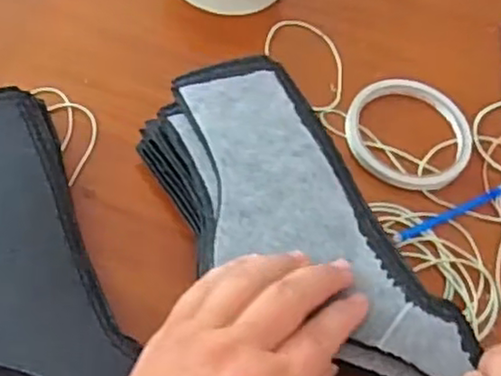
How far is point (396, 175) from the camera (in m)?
0.47
